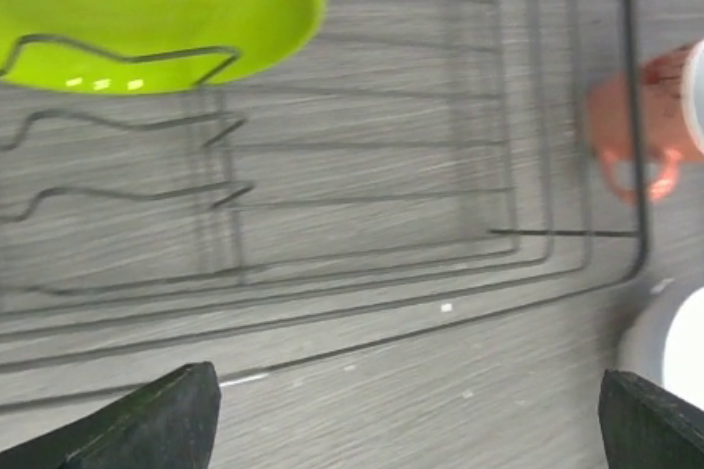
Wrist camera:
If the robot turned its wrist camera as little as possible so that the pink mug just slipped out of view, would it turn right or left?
left
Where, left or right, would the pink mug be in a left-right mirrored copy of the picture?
left
